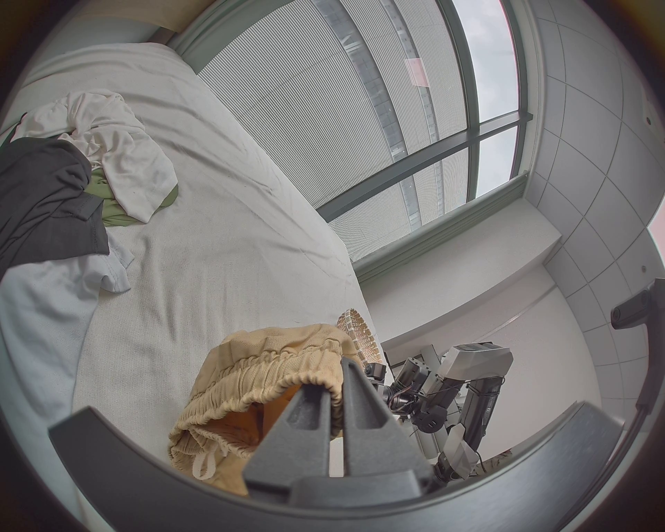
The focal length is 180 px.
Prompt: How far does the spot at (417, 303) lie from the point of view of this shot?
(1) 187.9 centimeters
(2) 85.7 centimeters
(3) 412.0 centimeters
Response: (1) 187.9 centimeters

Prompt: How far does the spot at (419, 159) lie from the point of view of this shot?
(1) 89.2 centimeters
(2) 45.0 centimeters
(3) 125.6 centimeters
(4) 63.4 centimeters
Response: (3) 125.6 centimeters

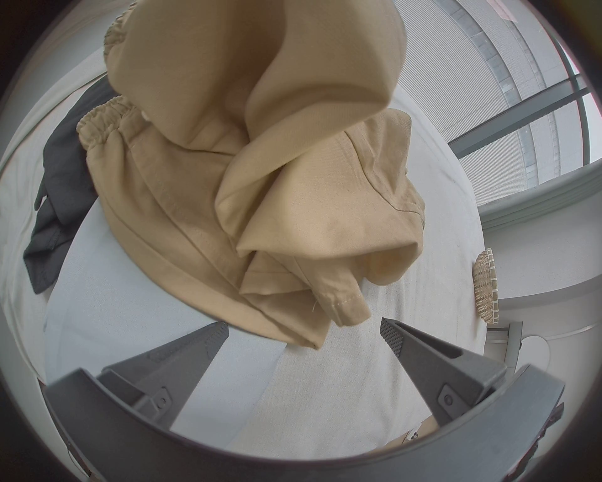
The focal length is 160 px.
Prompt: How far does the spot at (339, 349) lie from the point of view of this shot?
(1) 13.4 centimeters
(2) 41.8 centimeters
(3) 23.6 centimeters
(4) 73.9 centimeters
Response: (1) 13.4 centimeters

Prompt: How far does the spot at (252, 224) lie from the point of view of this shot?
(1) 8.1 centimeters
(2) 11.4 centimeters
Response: (1) 8.1 centimeters

